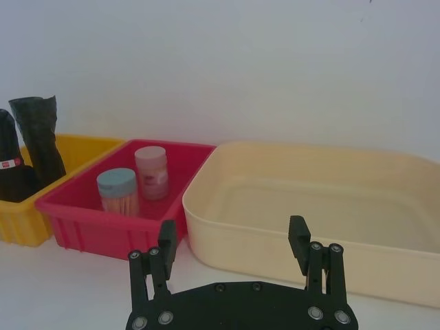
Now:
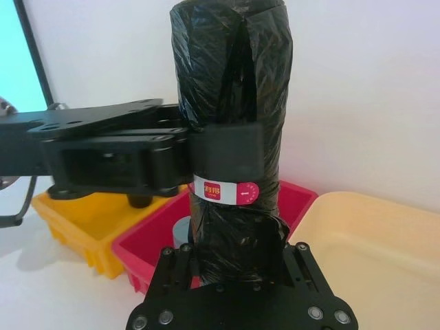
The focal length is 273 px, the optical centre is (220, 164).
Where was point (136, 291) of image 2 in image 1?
[66, 248]
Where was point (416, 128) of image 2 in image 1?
[277, 86]
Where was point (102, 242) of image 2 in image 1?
[24, 203]
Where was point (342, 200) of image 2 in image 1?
[236, 149]
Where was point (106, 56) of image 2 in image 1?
out of view
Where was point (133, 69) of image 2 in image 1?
[27, 61]
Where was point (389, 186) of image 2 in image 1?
[268, 135]
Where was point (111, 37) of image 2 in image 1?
out of view
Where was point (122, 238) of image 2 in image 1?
[45, 198]
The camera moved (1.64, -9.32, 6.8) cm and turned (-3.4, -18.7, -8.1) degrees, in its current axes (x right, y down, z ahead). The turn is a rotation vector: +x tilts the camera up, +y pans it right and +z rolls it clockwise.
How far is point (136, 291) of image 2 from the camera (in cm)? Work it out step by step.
Same point in image 1: (66, 248)
Lens distortion: small
Corrected for the turn = (66, 248) rotated by (3.4, 18.7, 8.1) degrees = (162, 208)
Disparity in y = 208 - 291 = -83 px
Pixels from centre = 208 - 164 = 44 px
Depth = (focal length * move down - pixels from centre * move ahead) / disparity = (273 * (-9.32) - 44 * 6.8) / (-83) = (-2544.36 - 299.2) / (-83) = -2843.56 / (-83) = 34.3 cm
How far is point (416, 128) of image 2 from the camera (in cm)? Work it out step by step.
Same point in image 1: (277, 86)
Lens distortion: small
Corrected for the turn = (277, 86) rotated by (3.4, 18.7, 8.1) degrees = (397, 73)
Disparity in y = 73 - 128 = -55 px
Pixels from centre = 73 - 164 = -91 px
Depth = (focal length * move down - pixels from centre * move ahead) / disparity = (273 * (-9.32) - (-91) * 6.8) / (-55) = (-2544.36 - (-618.8)) / (-55) = -1925.56 / (-55) = 35.0 cm
